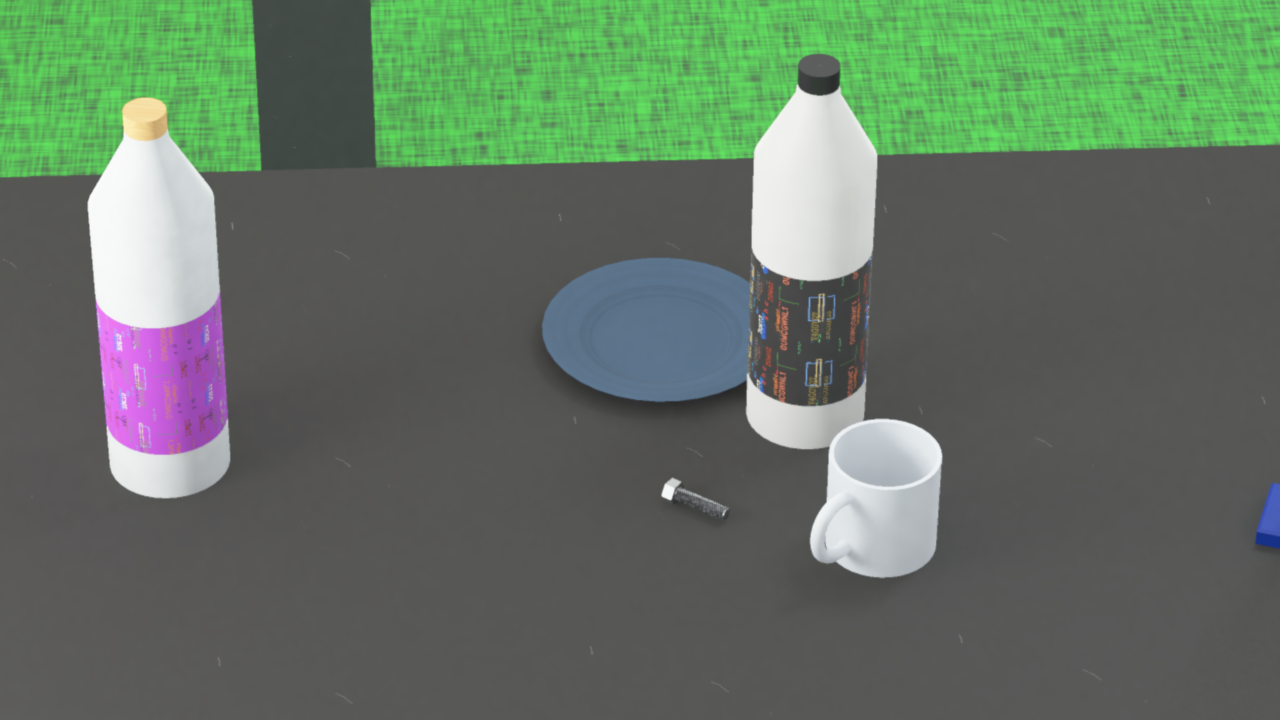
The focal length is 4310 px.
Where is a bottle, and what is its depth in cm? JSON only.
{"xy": [811, 265], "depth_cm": 308.9}
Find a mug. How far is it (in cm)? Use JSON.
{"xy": [880, 499], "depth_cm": 303.3}
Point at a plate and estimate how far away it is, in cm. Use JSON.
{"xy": [652, 329], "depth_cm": 329.9}
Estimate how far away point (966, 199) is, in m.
3.446
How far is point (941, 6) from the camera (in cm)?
515.0
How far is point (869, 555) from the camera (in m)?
3.065
